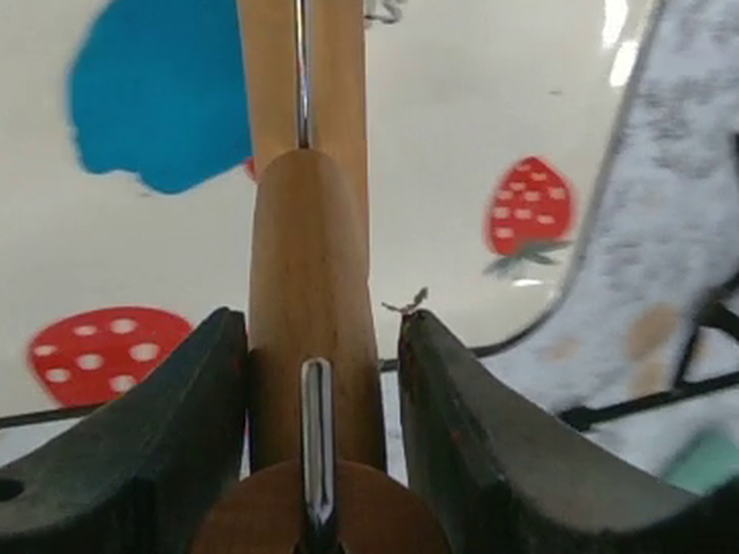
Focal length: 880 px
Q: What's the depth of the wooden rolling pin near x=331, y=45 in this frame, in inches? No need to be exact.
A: about 8 in
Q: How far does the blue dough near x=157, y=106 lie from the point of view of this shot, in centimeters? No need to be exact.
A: about 30 cm
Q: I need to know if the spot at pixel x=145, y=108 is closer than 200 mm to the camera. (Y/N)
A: N
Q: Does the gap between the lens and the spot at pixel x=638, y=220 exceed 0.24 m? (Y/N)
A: Y
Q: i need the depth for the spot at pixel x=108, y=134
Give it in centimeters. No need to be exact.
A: about 30 cm
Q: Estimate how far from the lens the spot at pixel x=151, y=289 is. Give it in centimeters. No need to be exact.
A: about 34 cm
